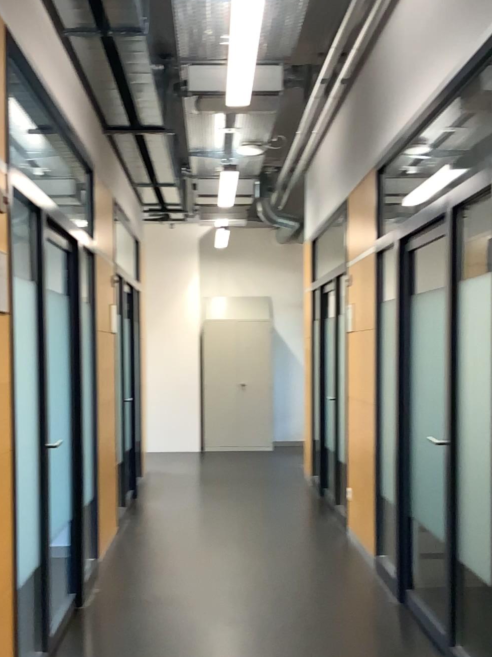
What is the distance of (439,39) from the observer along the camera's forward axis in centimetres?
379

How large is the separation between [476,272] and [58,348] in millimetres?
2065

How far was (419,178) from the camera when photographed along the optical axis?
407 cm

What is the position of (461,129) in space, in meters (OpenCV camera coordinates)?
(0.90, -0.82, 3.41)

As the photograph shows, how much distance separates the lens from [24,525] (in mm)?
3232

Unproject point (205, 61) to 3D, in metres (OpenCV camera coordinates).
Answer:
(-0.25, -1.63, 5.05)

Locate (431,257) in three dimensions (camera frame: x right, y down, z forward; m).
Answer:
(0.88, -0.33, 3.84)

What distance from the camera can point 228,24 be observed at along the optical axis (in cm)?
447

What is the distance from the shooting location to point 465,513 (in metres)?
3.37

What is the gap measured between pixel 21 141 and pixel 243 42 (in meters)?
1.85

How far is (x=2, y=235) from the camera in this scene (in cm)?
285

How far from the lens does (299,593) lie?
457 centimetres

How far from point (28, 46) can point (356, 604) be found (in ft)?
10.7

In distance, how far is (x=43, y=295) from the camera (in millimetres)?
3767

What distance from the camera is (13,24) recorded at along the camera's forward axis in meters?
3.17

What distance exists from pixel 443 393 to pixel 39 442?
6.09ft
